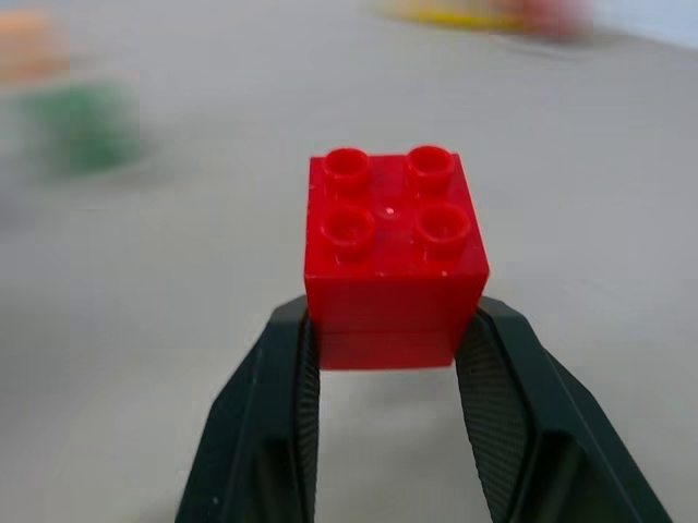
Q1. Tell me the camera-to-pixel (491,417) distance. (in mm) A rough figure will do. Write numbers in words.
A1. seventy-two millimetres

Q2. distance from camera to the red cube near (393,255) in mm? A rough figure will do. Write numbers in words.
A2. seventy-five millimetres

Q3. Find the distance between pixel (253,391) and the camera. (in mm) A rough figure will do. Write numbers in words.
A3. sixty-four millimetres

